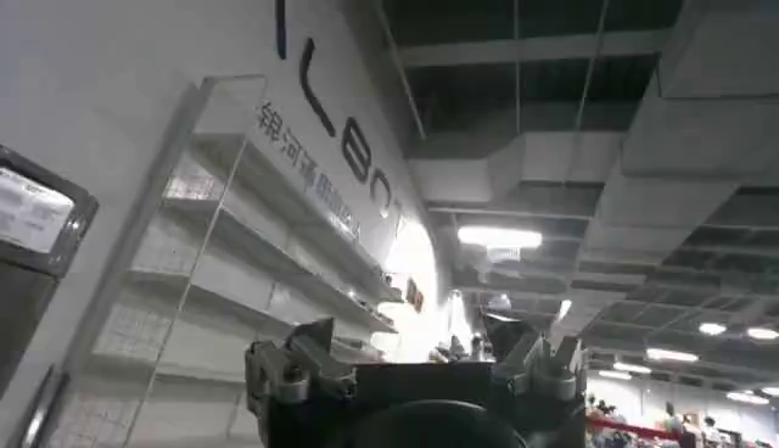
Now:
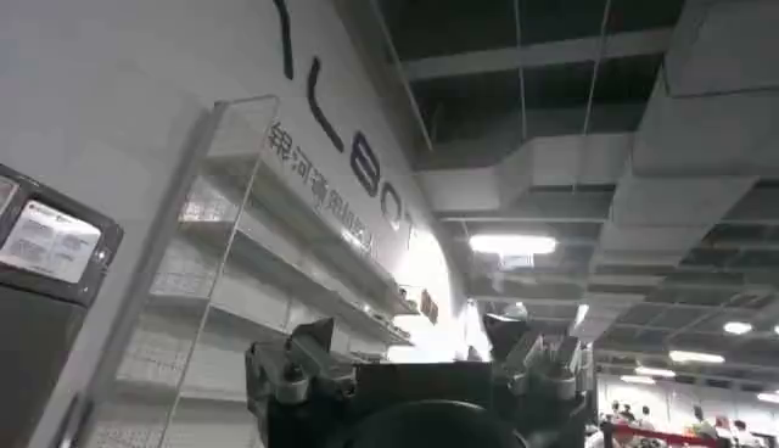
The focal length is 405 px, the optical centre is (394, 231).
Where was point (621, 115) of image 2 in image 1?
[613, 114]
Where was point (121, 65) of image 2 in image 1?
[106, 34]
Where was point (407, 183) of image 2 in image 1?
[398, 171]
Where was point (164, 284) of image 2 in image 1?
[145, 260]
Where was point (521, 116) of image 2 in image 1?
[515, 110]
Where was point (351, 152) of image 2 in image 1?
[342, 137]
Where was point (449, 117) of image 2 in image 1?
[444, 107]
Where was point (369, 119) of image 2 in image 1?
[362, 105]
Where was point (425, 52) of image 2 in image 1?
[422, 40]
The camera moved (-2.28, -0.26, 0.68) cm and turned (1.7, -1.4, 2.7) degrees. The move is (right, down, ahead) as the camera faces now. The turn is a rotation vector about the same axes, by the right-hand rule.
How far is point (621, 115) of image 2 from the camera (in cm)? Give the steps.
Same point in image 1: (613, 114)
Lens distortion: small
With the camera's turn undone = (613, 114) rotated by (-1.7, 1.4, -2.7) degrees = (618, 115)
Disparity in x = 618 - 621 = -3 px, too small to triangulate
Estimated depth ~ 427.7 cm
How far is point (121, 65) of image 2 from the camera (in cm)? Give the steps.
Same point in image 1: (106, 34)
Lens distortion: small
With the camera's turn undone = (106, 34) rotated by (-1.7, 1.4, -2.7) degrees = (116, 65)
Disparity in x = 116 - 121 = -5 px, too small to triangulate
Estimated depth ~ 149.5 cm
